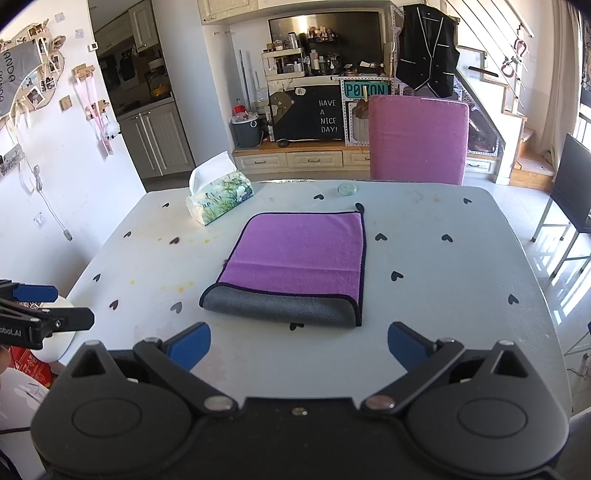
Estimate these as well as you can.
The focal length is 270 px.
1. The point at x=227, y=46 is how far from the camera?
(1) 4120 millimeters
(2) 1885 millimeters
(2) 1885 millimeters
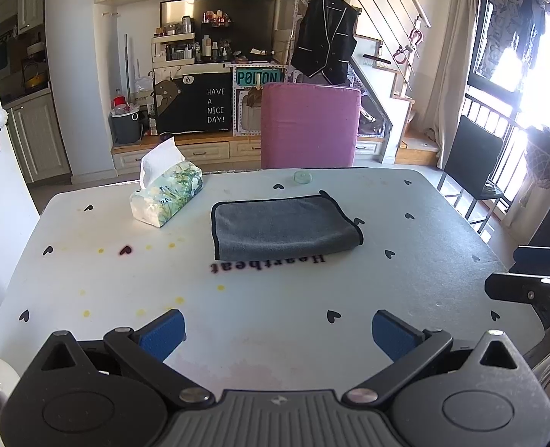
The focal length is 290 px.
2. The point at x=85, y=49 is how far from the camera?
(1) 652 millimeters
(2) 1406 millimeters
(2) 1406 millimeters
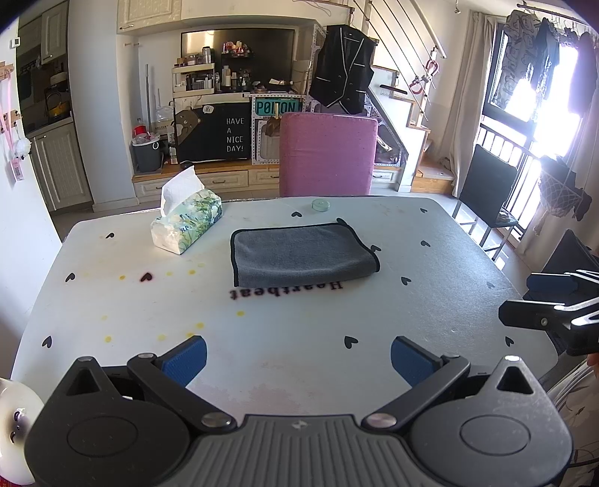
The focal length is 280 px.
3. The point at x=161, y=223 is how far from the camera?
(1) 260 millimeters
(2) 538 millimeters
(2) 538 millimeters
